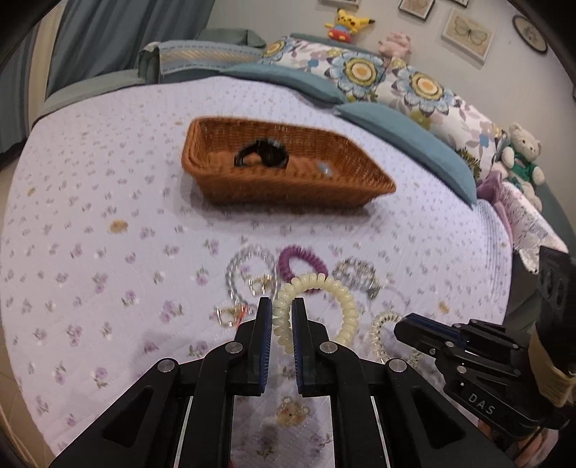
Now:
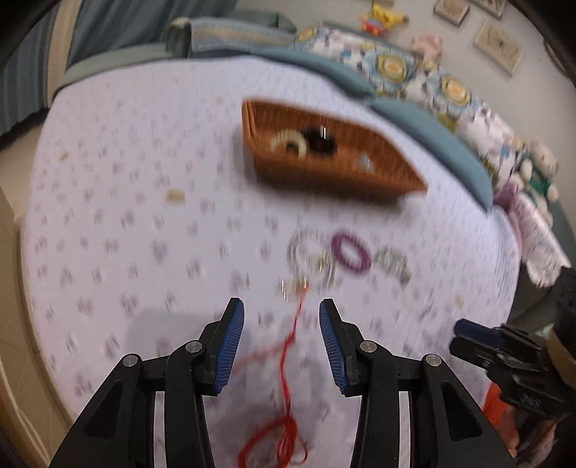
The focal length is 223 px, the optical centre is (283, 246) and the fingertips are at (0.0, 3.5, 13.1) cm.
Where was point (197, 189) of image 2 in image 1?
[141, 216]
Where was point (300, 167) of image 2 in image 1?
[246, 181]
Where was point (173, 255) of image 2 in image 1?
[111, 285]
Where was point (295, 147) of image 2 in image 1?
[242, 161]
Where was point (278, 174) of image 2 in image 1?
[223, 193]
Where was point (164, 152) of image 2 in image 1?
[116, 181]
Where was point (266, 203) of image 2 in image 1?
[210, 224]
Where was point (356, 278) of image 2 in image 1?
[308, 297]
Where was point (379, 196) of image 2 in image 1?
[343, 205]
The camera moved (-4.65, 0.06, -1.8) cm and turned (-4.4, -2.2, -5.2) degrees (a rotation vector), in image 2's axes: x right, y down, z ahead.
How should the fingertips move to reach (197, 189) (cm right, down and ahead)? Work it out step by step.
Same point in image 1: (141, 216)
Lens distortion: too large to triangulate
Estimated depth ~ 21.7 cm
Right of the camera ~ -9.0 cm
Down from the camera ~ -6.0 cm
From the fingertips = (right, down, depth) - fingertips = (-9.0, -6.0, 21.7) - (0.0, 3.5, 13.1) = (-9.0, -9.5, 8.6) cm
Would closing now pinch that exact spot? no
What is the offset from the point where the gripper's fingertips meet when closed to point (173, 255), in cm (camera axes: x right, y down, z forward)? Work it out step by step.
Same point in image 1: (111, 285)
Lens distortion: too large to triangulate
Estimated depth ~ 16.4 cm
Right of the camera ~ -8.9 cm
Down from the camera ~ 0.7 cm
From the fingertips = (right, down, depth) - fingertips = (-8.9, 0.7, 16.4) - (0.0, 3.5, 13.1) = (-8.9, -2.8, 3.3) cm
Would closing now pinch that exact spot? no
